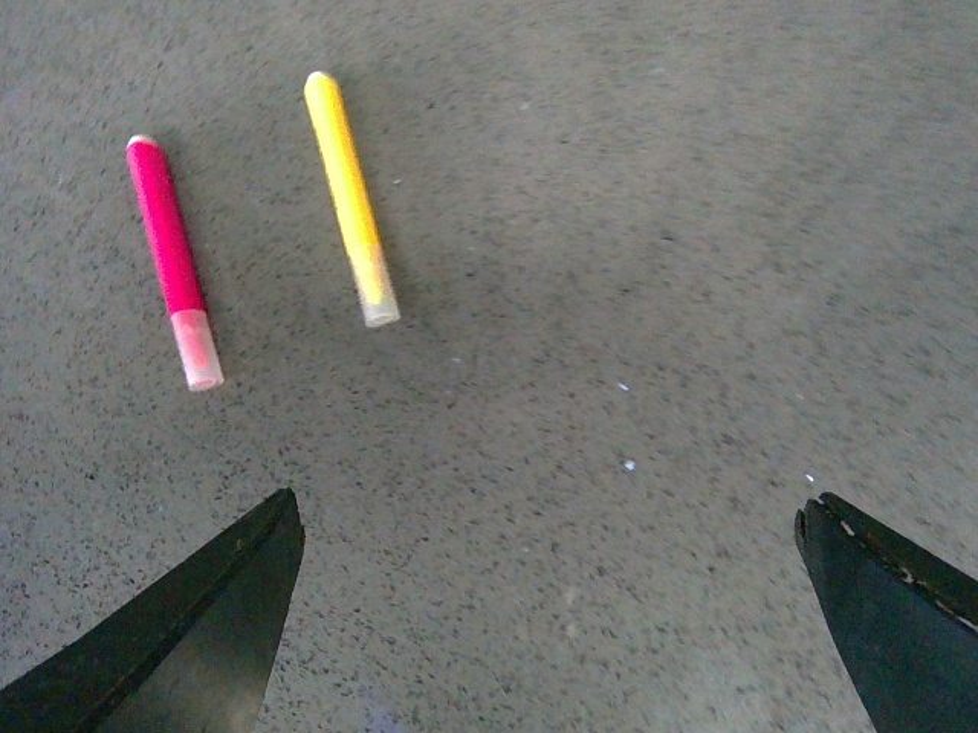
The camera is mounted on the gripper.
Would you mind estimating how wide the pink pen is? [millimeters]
16 mm.
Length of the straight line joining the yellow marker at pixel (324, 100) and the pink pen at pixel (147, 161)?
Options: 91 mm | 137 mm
91 mm
